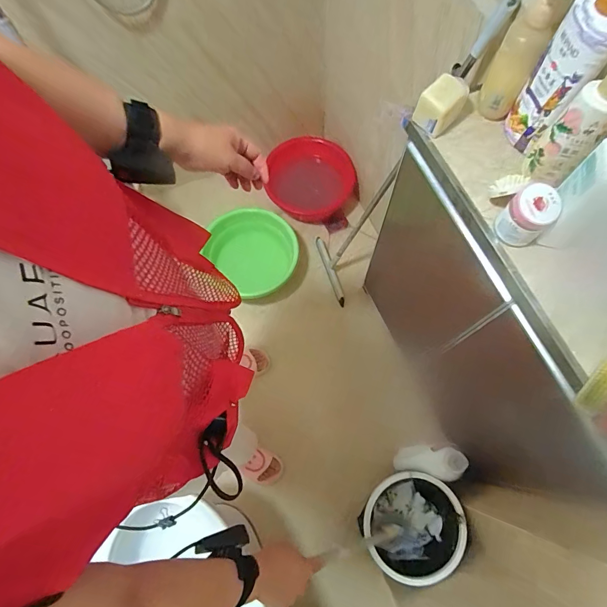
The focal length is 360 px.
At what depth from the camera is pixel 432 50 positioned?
87.9 centimetres

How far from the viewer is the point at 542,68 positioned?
0.580 metres

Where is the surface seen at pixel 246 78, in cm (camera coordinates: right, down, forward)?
(-18.5, -77.3, 138.1)

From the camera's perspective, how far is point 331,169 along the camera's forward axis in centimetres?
159.8

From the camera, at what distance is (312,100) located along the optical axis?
1542mm

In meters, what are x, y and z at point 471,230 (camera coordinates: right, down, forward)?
(0.308, -0.128, 0.652)

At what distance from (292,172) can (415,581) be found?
1.491 metres

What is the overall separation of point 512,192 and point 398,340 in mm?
853

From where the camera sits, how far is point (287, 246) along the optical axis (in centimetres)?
144.4

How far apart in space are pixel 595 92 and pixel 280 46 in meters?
1.104

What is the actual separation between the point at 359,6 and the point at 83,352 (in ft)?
4.453

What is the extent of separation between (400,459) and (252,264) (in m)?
0.855

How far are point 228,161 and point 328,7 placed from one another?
107.6cm

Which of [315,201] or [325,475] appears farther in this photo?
[315,201]

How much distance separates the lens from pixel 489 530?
84.7 cm

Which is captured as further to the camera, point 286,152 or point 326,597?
point 286,152

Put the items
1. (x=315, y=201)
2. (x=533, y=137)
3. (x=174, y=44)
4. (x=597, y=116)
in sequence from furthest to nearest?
(x=315, y=201)
(x=174, y=44)
(x=533, y=137)
(x=597, y=116)

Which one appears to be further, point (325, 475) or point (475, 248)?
point (325, 475)

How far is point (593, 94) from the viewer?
20.02 inches

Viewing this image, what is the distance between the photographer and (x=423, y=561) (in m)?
0.920

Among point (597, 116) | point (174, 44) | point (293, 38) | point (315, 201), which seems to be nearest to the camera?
point (597, 116)

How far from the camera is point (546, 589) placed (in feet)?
2.089

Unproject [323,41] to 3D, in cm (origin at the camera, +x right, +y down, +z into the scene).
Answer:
(8.4, -90.8, 138.7)
